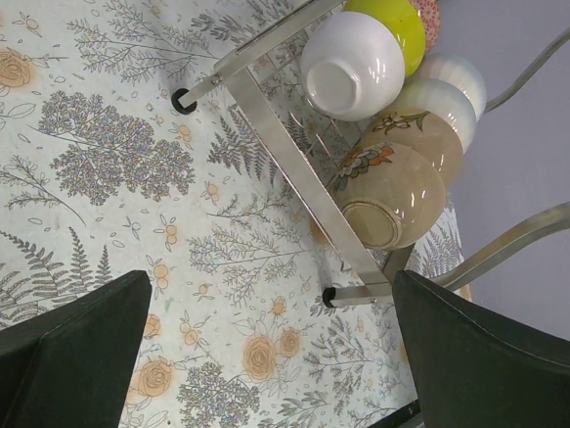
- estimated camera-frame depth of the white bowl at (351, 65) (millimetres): 397
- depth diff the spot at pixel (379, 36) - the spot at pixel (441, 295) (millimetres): 281
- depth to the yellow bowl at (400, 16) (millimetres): 442
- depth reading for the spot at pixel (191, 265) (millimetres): 362
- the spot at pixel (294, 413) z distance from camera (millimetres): 407
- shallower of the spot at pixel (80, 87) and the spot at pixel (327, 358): spot at pixel (80, 87)
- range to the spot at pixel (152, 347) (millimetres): 322
